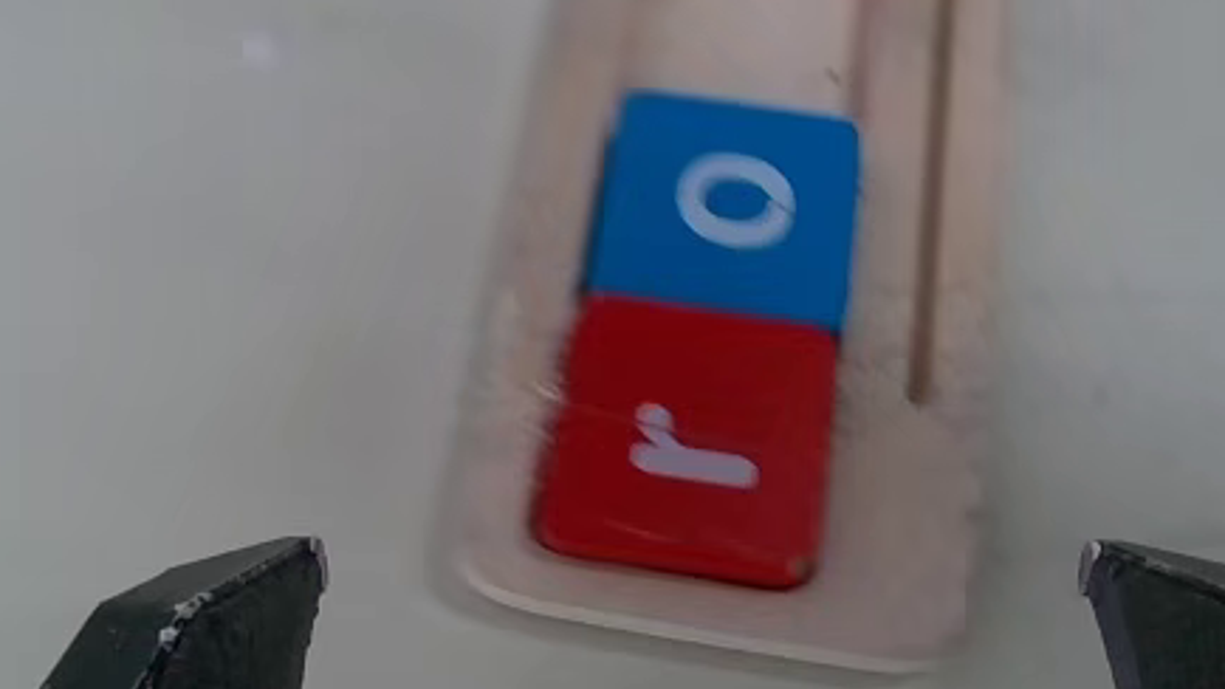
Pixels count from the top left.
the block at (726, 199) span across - 32 mm
